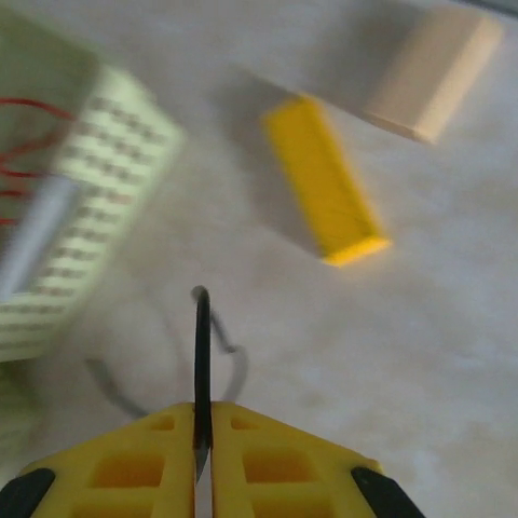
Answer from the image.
To aim the arm at the yellow block at pixel 338,216, jog it 68 millimeters right and 2 millimeters up.
In this image, the depth of the yellow block at pixel 338,216 is roughly 211 millimeters.
The distance separating the tan block at pixel 444,54 from the fingertips is 207 millimeters.
